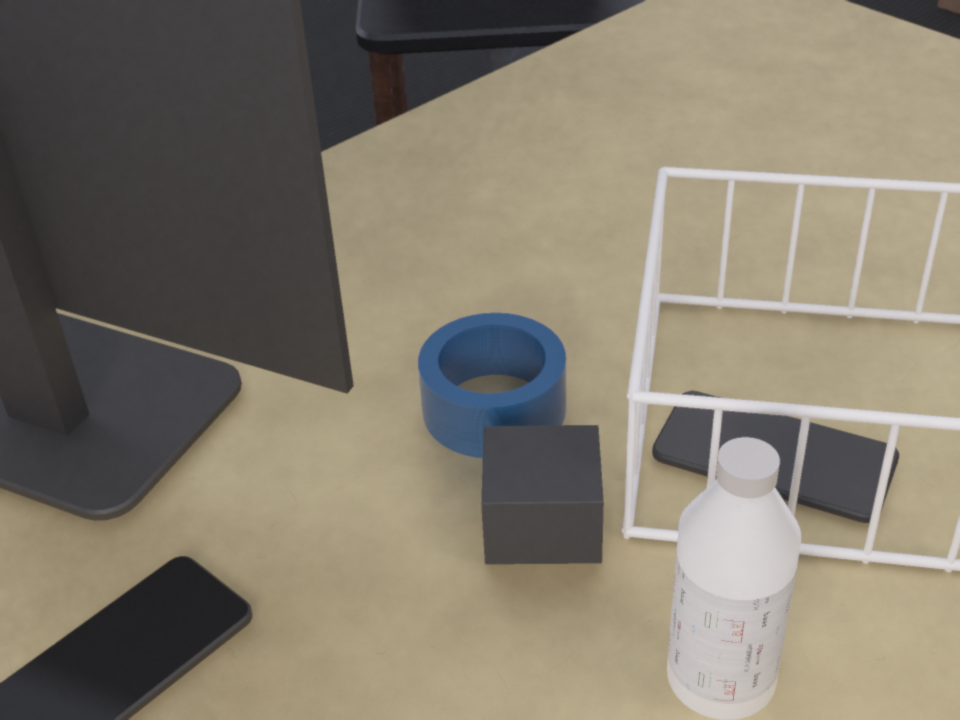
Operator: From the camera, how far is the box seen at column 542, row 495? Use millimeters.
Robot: 784 millimeters.
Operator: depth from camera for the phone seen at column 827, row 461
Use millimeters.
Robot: 864 millimeters.
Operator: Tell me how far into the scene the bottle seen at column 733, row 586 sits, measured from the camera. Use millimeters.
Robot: 650 millimeters.
